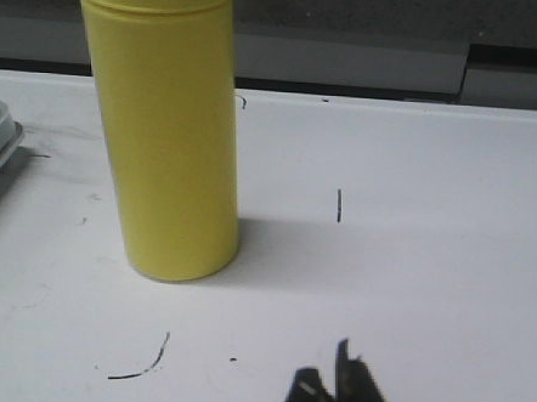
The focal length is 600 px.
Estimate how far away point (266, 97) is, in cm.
50.9
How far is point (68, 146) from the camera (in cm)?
42.8
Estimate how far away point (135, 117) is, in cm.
26.1
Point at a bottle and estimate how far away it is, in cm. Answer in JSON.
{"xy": [159, 28], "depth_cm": 23.8}
